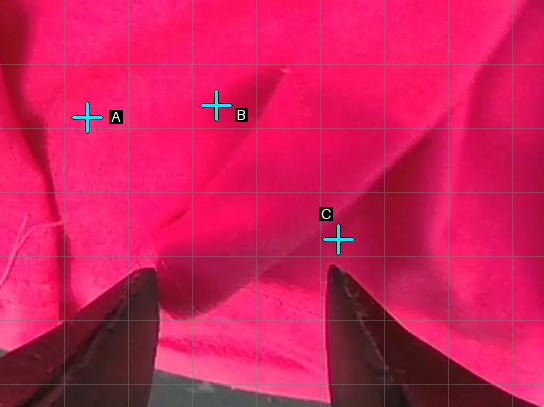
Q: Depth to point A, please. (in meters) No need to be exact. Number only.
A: 0.14
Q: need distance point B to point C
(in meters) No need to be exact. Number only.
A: 0.04
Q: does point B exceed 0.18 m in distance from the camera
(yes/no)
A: No
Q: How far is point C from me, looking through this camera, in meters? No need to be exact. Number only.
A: 0.15
